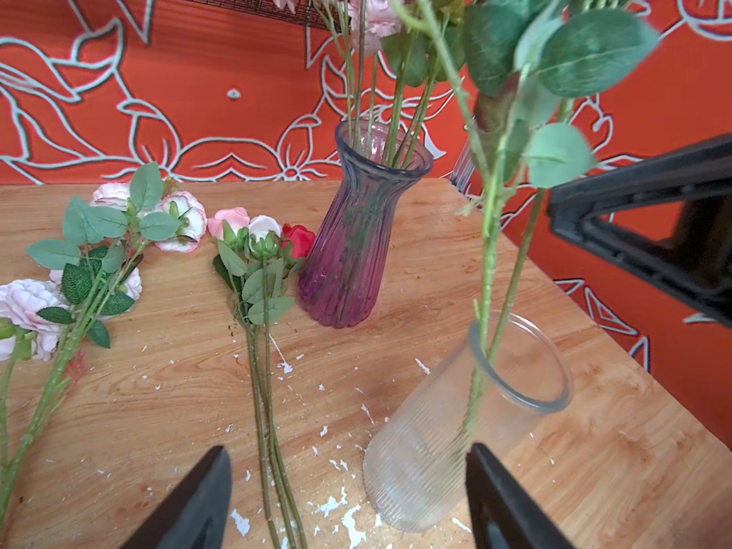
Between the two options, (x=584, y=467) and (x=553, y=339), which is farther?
(x=553, y=339)

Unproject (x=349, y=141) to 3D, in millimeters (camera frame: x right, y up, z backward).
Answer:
(-17, 123, -334)

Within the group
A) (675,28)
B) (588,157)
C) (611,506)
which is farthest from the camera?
(675,28)

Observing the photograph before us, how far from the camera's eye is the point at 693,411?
60.2cm

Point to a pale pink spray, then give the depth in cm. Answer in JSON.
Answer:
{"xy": [75, 289], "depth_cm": 31.6}

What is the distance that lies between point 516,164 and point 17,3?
56.2cm

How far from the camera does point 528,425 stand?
0.21 meters

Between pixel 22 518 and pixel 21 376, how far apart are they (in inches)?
4.64

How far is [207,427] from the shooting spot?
1.052 ft

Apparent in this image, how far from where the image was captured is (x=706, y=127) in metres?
0.54

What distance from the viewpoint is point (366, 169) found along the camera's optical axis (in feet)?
0.99

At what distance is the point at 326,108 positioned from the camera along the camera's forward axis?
0.63 m

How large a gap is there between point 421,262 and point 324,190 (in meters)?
0.23

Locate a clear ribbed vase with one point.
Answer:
(442, 448)

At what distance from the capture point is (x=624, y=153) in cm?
62.7

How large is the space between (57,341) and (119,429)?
10.3cm

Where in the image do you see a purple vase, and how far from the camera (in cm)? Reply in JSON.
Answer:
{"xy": [346, 246], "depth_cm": 37.3}

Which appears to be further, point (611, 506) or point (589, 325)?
point (589, 325)

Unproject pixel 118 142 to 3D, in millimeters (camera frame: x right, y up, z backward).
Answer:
(-379, 188, -496)

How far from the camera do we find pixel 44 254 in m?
0.32
